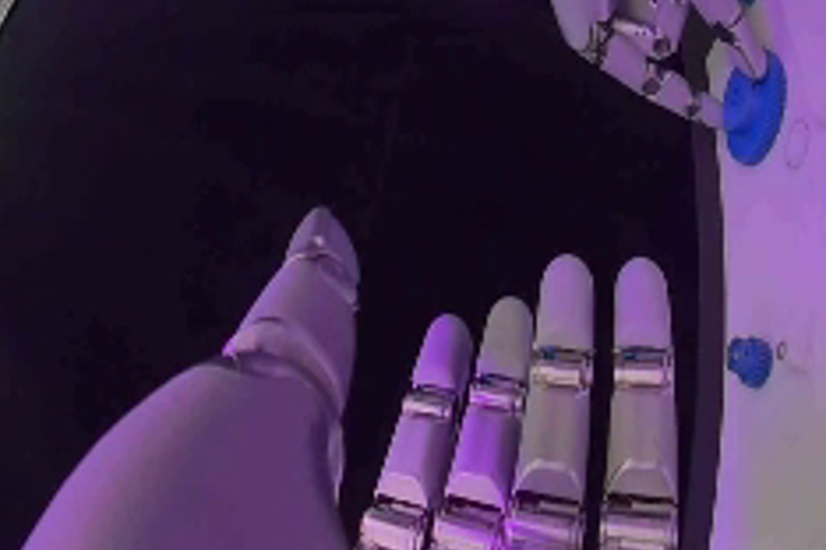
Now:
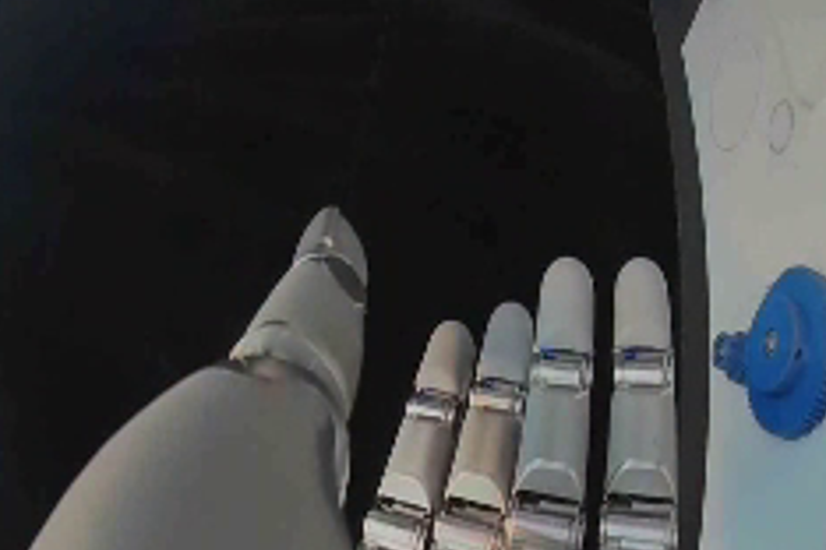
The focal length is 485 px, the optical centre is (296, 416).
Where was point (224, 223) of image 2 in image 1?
[251, 213]
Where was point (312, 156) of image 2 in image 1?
[339, 150]
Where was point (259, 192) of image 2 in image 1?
[286, 183]
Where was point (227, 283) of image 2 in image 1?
[254, 272]
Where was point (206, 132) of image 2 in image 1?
[235, 123]
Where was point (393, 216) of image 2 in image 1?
[418, 211]
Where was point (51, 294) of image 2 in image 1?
[79, 277]
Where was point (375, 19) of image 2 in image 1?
[403, 16]
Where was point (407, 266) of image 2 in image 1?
[431, 260]
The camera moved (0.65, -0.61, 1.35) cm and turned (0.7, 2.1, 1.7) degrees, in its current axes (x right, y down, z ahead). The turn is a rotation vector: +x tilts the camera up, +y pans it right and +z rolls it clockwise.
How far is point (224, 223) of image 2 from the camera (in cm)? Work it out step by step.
Match in image 1: (251, 213)
Lens distortion: too large to triangulate
Depth by eye ≈ 63.8 cm
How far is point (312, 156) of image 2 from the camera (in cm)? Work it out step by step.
Match in image 1: (339, 150)
Lens distortion: too large to triangulate
Depth by eye ≈ 63.0 cm
